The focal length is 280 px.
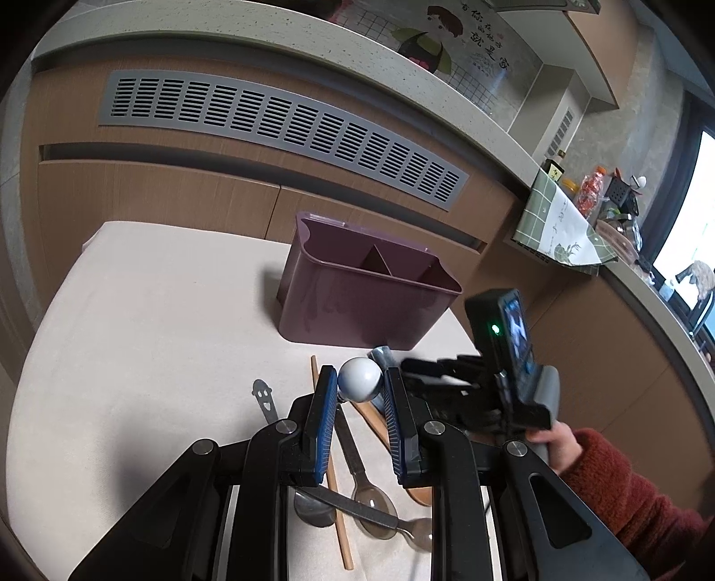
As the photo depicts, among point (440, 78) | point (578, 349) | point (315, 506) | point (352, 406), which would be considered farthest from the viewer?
point (440, 78)

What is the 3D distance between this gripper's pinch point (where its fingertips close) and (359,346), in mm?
185

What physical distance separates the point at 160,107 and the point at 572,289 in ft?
3.508

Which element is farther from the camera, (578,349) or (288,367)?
(578,349)

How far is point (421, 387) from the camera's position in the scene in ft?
0.763

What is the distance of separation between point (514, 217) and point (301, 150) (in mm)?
472

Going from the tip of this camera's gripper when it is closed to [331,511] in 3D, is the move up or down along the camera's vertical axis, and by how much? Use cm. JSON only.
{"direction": "down", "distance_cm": 12.3}

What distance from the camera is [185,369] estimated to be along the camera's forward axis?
0.200 metres

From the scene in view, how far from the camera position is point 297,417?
83 millimetres

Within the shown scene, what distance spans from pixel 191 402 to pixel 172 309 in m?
0.107

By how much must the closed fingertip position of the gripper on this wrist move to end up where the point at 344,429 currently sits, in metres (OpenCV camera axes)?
(-0.012, 0.078, 0.096)

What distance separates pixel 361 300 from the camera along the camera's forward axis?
26.1 centimetres

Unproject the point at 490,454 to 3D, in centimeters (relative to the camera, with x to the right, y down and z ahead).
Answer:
(3.8, 4.4, 6.4)

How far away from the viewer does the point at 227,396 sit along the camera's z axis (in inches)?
7.97

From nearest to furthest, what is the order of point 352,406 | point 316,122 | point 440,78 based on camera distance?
point 352,406 → point 316,122 → point 440,78

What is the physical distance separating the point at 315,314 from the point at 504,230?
49.8 cm

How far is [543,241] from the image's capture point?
0.515m

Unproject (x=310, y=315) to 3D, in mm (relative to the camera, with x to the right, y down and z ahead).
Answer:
(-46, 12, 260)

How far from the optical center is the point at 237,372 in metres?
0.225

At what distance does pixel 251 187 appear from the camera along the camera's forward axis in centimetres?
34.3

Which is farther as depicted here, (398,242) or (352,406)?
(398,242)

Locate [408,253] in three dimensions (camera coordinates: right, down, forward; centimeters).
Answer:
(6.2, -6.1, 33.5)

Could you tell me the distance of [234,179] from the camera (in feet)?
1.071

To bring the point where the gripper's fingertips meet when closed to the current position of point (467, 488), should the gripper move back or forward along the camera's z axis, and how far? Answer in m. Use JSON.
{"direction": "back", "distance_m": 0.082}

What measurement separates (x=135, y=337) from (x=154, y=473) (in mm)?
128

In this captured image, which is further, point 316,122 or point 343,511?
point 316,122

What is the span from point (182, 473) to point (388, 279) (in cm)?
22.2
